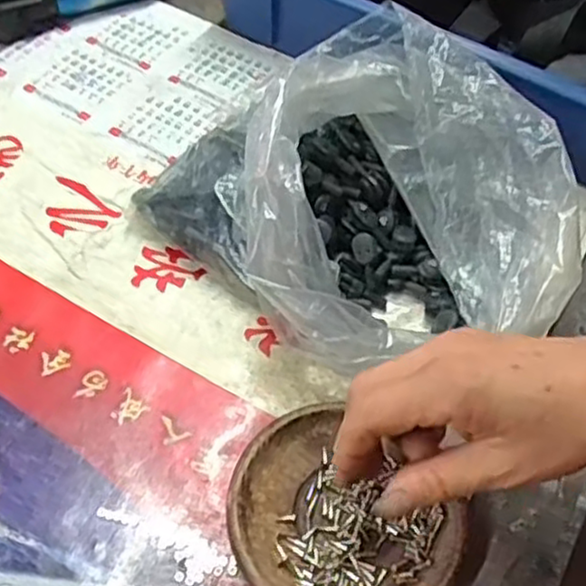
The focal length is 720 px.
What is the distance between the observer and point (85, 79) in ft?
1.805

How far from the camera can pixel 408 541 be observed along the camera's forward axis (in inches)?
13.91

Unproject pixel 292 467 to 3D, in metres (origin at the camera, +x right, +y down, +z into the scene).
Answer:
(0.000, 0.091, 0.376)

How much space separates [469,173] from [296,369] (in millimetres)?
157

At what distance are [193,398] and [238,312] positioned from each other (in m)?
0.062

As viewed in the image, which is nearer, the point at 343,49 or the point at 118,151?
the point at 343,49

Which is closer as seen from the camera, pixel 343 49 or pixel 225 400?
pixel 225 400

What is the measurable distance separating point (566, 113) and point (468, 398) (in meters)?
0.259

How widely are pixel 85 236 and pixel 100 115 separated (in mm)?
114

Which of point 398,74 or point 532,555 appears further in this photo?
point 398,74

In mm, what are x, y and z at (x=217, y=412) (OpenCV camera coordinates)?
(-41, 66, 401)

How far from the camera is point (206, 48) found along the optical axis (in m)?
0.575

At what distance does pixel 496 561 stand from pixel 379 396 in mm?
124

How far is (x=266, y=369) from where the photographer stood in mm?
419

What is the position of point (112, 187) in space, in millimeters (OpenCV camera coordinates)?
(-123, -72, 493)

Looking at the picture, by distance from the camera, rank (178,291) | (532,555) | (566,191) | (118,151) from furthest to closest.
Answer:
(118,151) > (178,291) > (566,191) > (532,555)

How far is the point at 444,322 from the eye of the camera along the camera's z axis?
416 millimetres

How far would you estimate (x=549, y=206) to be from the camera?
0.408 m

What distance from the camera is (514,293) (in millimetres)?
386

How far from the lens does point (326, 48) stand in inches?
17.70

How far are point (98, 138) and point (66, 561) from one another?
29.3 centimetres

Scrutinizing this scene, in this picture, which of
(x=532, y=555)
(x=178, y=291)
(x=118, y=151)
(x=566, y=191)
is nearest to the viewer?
(x=532, y=555)

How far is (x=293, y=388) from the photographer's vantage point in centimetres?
41.1
